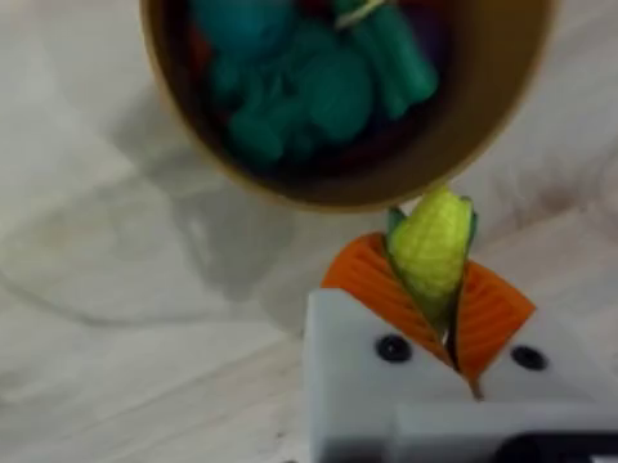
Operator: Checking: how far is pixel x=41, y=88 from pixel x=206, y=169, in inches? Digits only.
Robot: 3.6
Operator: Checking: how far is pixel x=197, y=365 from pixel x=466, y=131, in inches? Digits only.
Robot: 8.9
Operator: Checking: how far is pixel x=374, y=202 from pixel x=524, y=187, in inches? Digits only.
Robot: 6.3
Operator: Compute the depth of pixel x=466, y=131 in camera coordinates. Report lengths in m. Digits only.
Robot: 0.201
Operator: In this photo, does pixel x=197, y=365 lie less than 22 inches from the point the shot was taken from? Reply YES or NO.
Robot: YES
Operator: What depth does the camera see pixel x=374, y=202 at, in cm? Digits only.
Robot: 19.5
